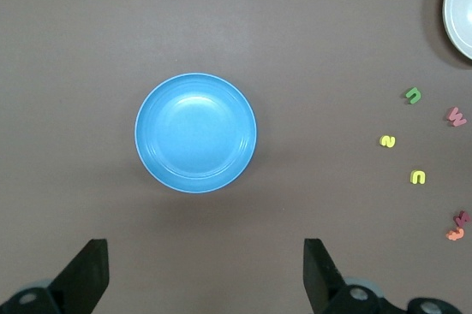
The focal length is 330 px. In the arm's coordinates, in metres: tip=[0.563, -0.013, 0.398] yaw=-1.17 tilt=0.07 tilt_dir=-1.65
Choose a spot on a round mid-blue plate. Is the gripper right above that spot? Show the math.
Round mid-blue plate: pixel (195, 133)
Where the gripper would land: (207, 129)
Offset right in the picture ≈ -0.019 m
Offset up in the picture ≈ -0.006 m
Picture right, in the arm's axes = (cos(yaw), sin(yaw)) = (cos(-1.17), sin(-1.17)) = (0.390, -0.921)
Picture up, in the arm's axes = (-sin(yaw), cos(yaw)) = (0.921, 0.390)
Move = offset right × picture right + offset up × picture up = -0.019 × (0.390, -0.921) + (-0.006) × (0.921, 0.390) = (-0.013, 0.015) m
Goal = tip + move = (0.563, -0.013) + (-0.013, 0.015) = (0.550, 0.002) m
Length of the move = √((-0.013)² + 0.015²) = 0.01985 m
Lined up (within 0.02 m)? 0.01985 < 0.02, so yes
